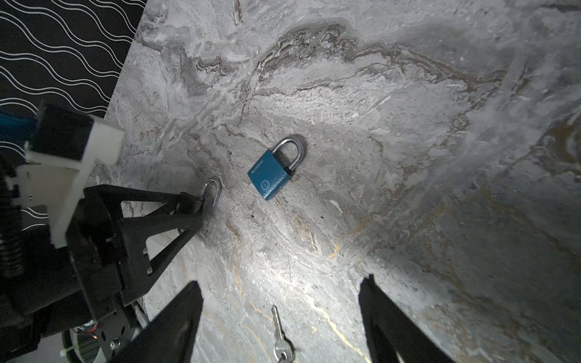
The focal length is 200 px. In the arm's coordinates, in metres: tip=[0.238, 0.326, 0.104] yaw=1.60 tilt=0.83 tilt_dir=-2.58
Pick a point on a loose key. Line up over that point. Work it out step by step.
Loose key: pixel (277, 323)
Spot straight below the gripper: (330, 260)
Offset right in the picture ≈ -0.054 m
Offset up in the picture ≈ -0.055 m
Picture right, in the arm's axes = (cos(yaw), sin(yaw)) = (cos(1.60), sin(1.60)) = (-0.029, 1.000)
Picture up, in the arm's axes = (-sin(yaw), cos(yaw)) = (-1.000, -0.029)
Move = offset right × picture right + offset up × picture up = -0.054 × (-0.029, 1.000) + (-0.055) × (-1.000, -0.029) = (0.057, -0.052) m
New position = tip + move = (0.238, 0.326) + (0.057, -0.052) = (0.295, 0.274) m
Length of the move = √(0.057² + (-0.052)²) = 0.077 m
Lined up before the move (within 0.02 m)? 0.077 ≥ 0.02, so no
